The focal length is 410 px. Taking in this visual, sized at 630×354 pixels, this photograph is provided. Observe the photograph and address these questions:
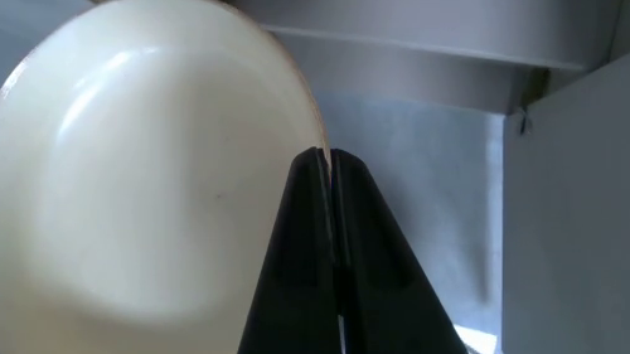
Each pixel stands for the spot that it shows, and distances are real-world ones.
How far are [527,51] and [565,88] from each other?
0.09 m

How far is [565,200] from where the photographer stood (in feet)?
1.63

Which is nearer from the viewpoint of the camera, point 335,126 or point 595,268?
point 595,268

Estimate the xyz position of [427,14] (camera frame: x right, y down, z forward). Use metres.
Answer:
(0.128, -0.185, 0.472)

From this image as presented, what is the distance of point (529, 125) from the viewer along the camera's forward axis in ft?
2.00

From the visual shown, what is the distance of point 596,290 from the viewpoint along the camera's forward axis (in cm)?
42.6

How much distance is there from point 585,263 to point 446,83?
0.43 m

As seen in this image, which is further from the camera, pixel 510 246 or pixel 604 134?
pixel 510 246

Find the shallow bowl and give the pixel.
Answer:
(135, 187)

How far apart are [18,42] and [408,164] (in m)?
0.76

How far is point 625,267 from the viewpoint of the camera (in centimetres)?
37.7

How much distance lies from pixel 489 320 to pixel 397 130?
427 millimetres

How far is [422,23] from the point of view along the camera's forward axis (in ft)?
1.56

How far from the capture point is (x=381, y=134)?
0.89 m

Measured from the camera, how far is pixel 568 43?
0.44 meters

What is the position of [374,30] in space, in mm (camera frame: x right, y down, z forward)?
(70, -173, 488)

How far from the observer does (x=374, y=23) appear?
0.49 m

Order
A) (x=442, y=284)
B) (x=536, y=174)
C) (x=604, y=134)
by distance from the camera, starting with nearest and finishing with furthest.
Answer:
1. (x=604, y=134)
2. (x=536, y=174)
3. (x=442, y=284)
